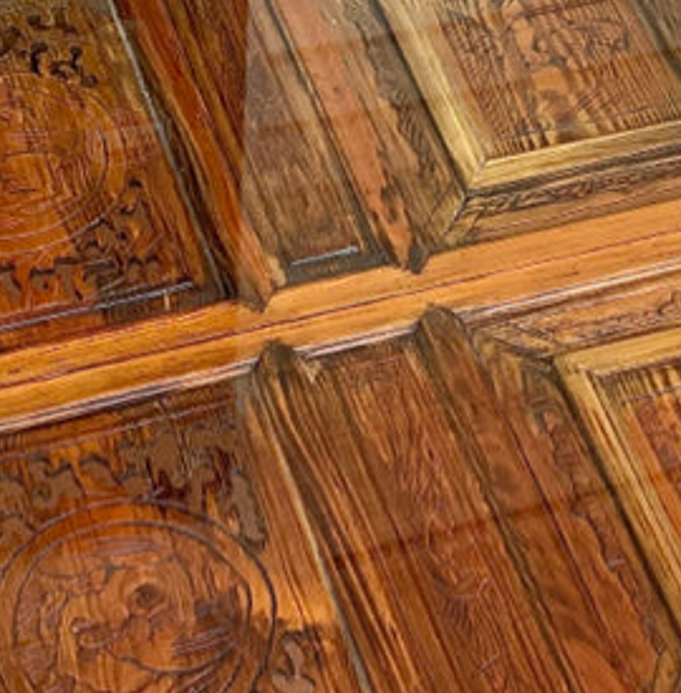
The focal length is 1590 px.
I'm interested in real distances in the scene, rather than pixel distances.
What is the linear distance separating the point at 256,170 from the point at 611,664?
0.41 m

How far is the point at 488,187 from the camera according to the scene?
1.08 meters

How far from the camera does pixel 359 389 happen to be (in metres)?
0.98

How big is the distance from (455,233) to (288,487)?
0.74ft

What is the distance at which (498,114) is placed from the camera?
1122 millimetres

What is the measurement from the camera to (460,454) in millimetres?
954

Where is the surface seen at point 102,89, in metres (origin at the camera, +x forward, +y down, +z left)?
(1.11, -0.17, 0.16)

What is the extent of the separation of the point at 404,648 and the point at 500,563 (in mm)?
80

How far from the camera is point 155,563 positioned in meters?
0.90

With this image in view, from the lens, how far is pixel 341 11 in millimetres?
1161

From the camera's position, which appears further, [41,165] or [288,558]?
[41,165]

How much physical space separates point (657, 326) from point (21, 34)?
1.58 feet

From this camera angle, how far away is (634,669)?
88 centimetres

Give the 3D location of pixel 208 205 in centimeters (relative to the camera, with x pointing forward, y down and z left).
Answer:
(105, -9, 9)

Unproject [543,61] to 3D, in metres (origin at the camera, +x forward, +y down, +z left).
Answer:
(1.15, -0.20, -0.14)

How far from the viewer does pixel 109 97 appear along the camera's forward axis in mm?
1108

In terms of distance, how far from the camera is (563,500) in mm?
938

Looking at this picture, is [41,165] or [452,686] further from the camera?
[41,165]

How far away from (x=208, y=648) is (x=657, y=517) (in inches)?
11.0

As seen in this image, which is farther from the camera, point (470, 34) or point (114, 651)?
point (470, 34)

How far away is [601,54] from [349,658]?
1.69ft
